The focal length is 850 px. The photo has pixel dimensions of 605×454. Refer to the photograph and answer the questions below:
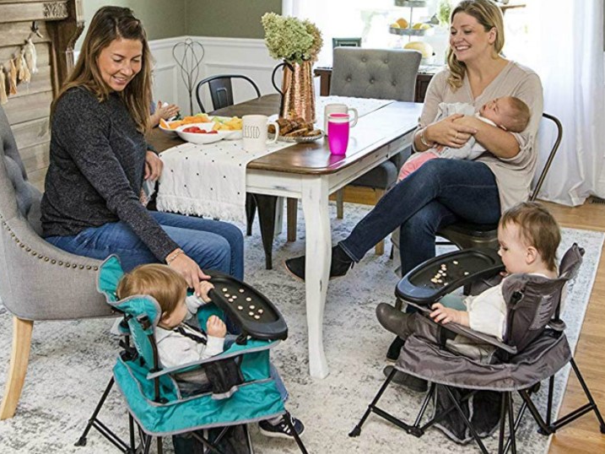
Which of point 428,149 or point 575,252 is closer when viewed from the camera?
point 575,252

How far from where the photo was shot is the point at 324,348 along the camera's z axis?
300 centimetres

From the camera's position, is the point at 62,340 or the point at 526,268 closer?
the point at 526,268

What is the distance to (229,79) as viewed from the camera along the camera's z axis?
15.1ft

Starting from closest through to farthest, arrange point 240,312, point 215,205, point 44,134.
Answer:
1. point 240,312
2. point 215,205
3. point 44,134

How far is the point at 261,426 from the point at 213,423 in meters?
0.31

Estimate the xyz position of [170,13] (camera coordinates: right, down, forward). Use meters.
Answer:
(-0.90, -1.46, 5.81)

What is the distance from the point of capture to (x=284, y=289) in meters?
3.54

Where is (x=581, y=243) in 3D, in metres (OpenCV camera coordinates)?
(1.39, 0.08, 4.18)

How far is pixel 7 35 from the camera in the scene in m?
4.07

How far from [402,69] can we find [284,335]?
247 centimetres

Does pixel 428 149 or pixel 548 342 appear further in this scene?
pixel 428 149

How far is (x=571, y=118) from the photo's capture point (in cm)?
486

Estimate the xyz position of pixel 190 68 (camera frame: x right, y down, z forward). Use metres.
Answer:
(-0.80, -1.12, 6.04)

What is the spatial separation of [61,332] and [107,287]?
105 cm

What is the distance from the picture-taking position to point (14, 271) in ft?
7.77

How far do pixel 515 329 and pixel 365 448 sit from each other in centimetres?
54

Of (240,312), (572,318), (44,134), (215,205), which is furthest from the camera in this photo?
(44,134)

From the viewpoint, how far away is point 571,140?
4.90 meters

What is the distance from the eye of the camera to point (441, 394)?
2.39 meters

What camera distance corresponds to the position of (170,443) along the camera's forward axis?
239cm

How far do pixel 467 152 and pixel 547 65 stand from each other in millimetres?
2197

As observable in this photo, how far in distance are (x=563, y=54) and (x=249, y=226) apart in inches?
81.9
